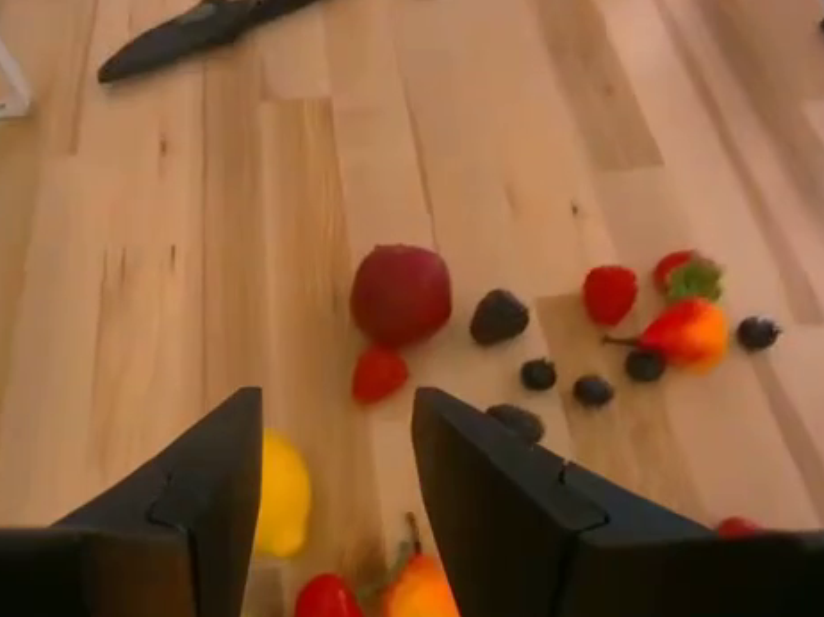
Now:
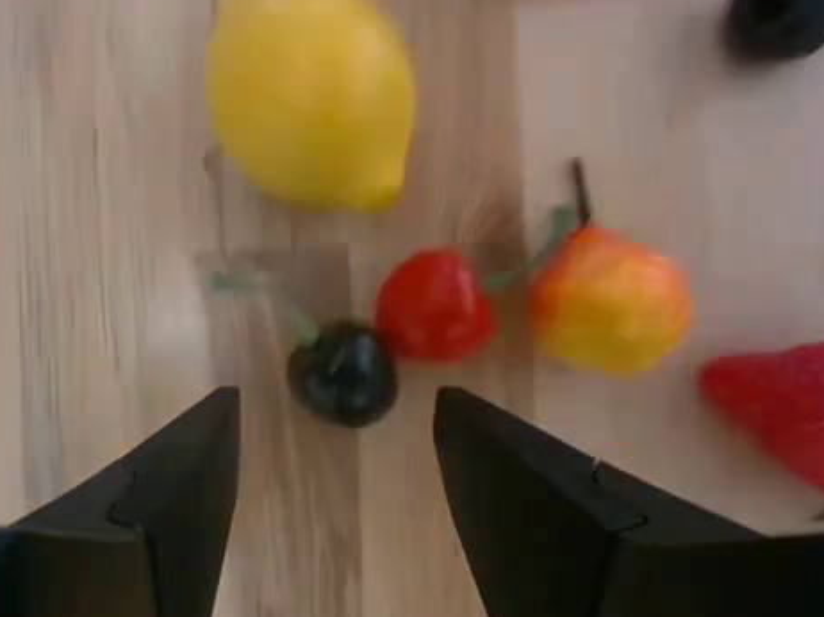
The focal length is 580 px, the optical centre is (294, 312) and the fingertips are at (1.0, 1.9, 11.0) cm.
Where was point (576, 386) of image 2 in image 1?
out of view
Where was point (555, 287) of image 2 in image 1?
[390, 600]
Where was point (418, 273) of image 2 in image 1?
[316, 591]
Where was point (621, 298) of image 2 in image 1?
[422, 608]
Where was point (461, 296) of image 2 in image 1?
[340, 607]
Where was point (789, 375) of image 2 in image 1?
out of view
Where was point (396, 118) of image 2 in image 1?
[299, 506]
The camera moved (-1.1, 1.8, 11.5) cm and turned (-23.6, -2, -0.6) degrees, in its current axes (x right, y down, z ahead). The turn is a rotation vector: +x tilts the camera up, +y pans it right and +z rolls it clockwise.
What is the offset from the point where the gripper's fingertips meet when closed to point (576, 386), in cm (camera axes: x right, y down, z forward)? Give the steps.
In image 1: out of view, so can't triangulate
Estimated depth ≈ 13.7 cm
Right of the camera = (x - centre x) * depth / focal length = (576 - 294) * 13.7 / 580 = 6.7 cm
Down from the camera = (y - centre y) * depth / focal length = (386 - 312) * 13.7 / 580 = 1.7 cm
From the fingertips = (right, down, depth) - fingertips = (6.7, 1.7, 13.7) - (1.0, 1.9, 11.0) = (5.7, -0.2, 2.7) cm
If I closed now, would that point be between the fingertips? no
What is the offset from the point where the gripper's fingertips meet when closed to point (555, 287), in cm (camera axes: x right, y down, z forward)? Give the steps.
In image 1: (390, 600)
Lens distortion: small
Corrected for the turn = (390, 600) rotated by (23.6, 2, 0.6) degrees = (399, 342)
Parallax in x = 399 - 555 = -156 px
Pixels from centre = 399 - 294 = 105 px
Depth = (focal length * move right - pixels from centre * move ahead) / parallax = (580 * (-1.1) - 105 * 11.5) / (-156) = (-638 - 1207.5) / (-156) = -1845.5 / (-156) = 11.8 cm
Right of the camera = (x - centre x) * depth / focal length = (555 - 294) * 11.8 / 580 = 5.3 cm
Down from the camera = (y - centre y) * depth / focal length = (287 - 312) * 11.8 / 580 = -0.5 cm
From the fingertips = (right, down, depth) - fingertips = (5.3, -0.5, 11.8) - (1.0, 1.9, 11.0) = (4.3, -2.4, 0.8) cm
If I closed now, would that point be between the fingertips? no
